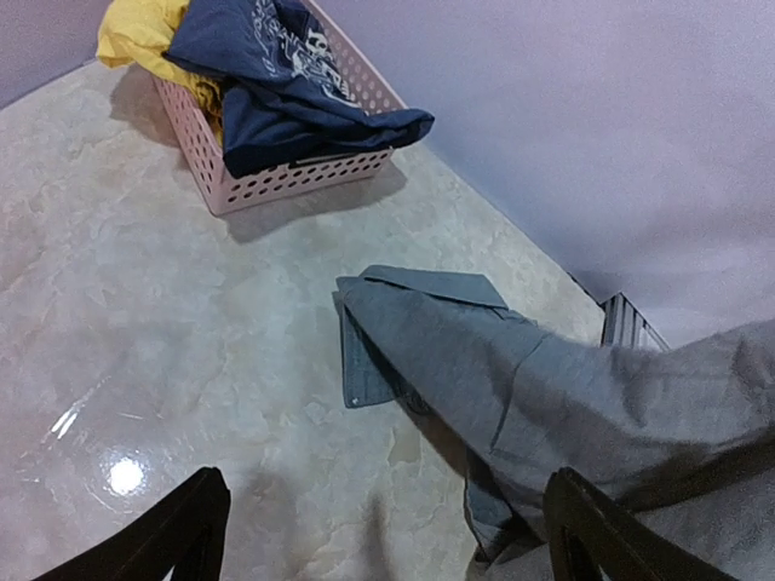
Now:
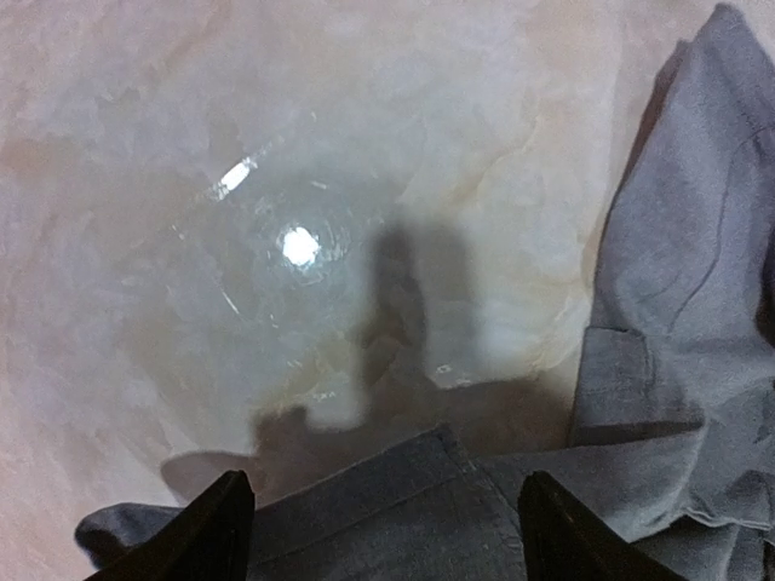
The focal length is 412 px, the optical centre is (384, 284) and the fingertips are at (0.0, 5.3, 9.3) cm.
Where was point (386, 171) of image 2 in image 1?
[150, 400]
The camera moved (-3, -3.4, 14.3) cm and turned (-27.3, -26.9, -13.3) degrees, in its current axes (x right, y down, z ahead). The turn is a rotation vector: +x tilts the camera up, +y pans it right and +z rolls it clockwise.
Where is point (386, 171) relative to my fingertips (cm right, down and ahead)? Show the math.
Same point in image 1: (150, 400)
Lens distortion: too large to triangulate
Depth by eye ≈ 14.9 cm
Right of the camera = (x − centre x) × depth ÷ focal length = (386 − 384) × 14.9 ÷ 412 = 0.1 cm
Down from the camera = (y − centre y) × depth ÷ focal length = (171 − 284) × 14.9 ÷ 412 = -4.1 cm
Offset = (right, down, depth) − fingertips = (0.1, -4.1, 14.9) − (0.0, 5.3, 9.3) = (0.1, -9.4, 5.6) cm
Between the fingers? no
